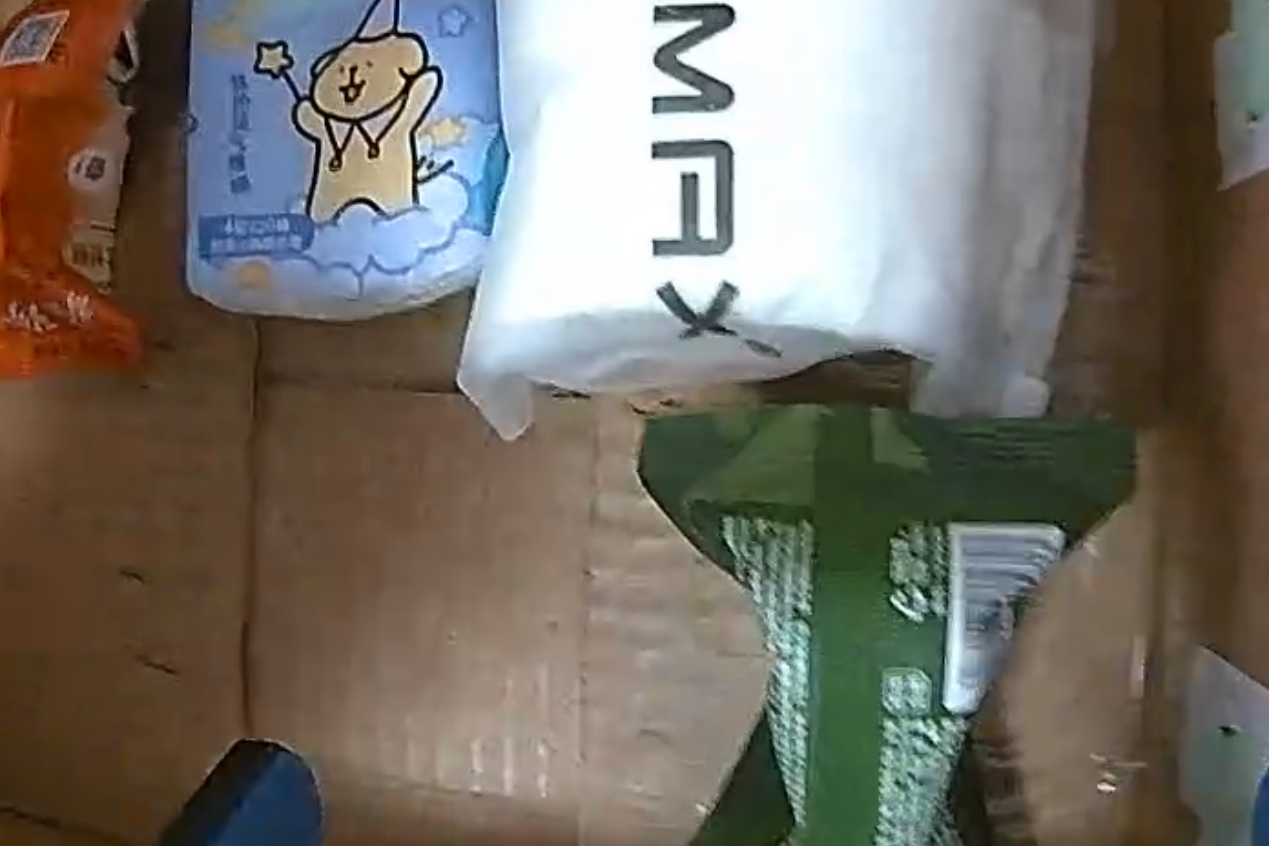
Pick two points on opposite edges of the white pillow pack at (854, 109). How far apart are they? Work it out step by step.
Actual size ≈ 11.1 cm
Edges: (503, 126), (1090, 99)
Size in the image = √((1090 - 503)² + (126 - 99)²) = 588 px
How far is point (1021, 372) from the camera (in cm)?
20.4
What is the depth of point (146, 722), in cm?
27.0
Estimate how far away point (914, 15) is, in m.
0.185
